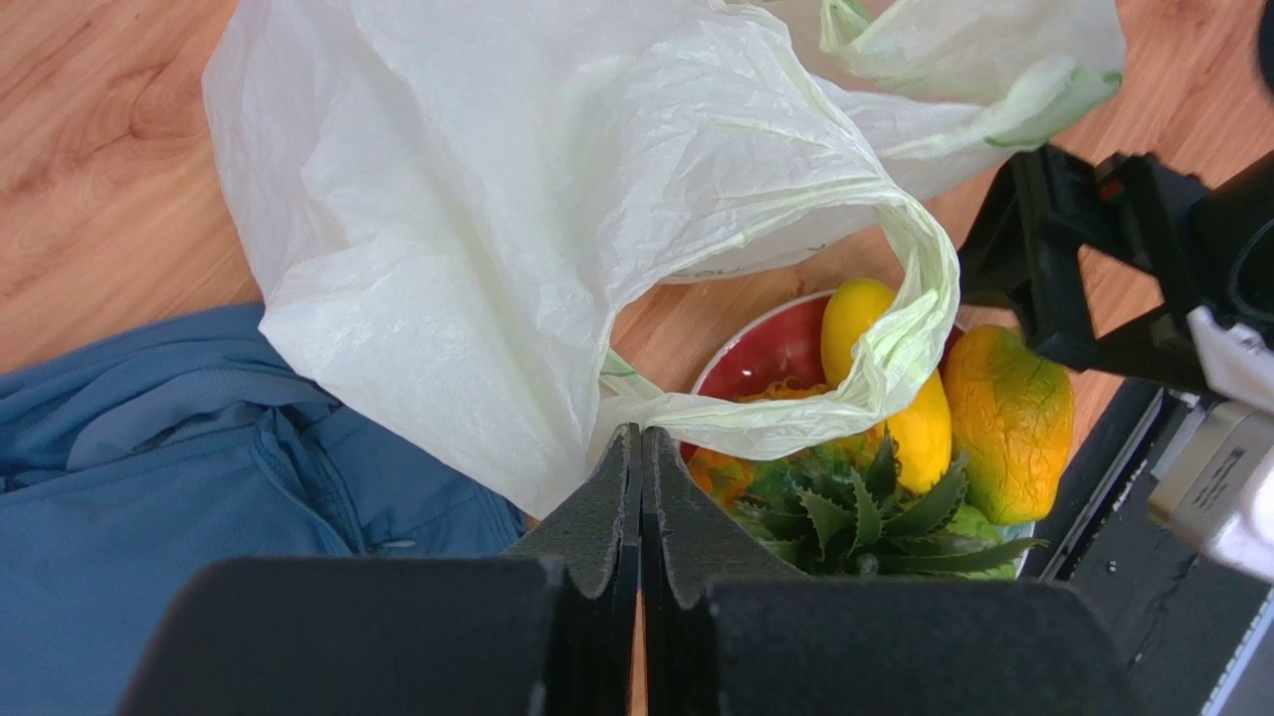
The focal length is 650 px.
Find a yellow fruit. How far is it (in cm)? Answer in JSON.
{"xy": [1010, 396], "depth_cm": 32.2}
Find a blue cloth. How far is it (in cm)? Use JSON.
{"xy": [187, 460], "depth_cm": 28.2}
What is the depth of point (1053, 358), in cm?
21.7
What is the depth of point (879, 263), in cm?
40.0
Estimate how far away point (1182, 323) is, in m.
0.204
